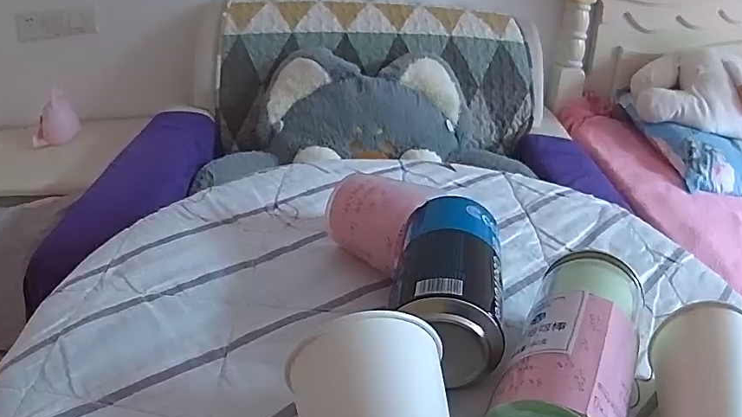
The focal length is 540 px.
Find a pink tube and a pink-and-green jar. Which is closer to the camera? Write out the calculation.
Pink tube: at (365, 227), depth ≈ 33.5 cm
Pink-and-green jar: at (569, 374), depth ≈ 19.8 cm
Comparison: 19.8 < 33.5
Closer: pink-and-green jar
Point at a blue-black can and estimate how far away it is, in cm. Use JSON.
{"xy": [449, 279], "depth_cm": 25.6}
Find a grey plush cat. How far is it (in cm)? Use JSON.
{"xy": [365, 114], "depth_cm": 90.3}
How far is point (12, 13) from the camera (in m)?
1.12
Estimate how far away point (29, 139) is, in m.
1.24
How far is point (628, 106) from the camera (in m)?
1.02
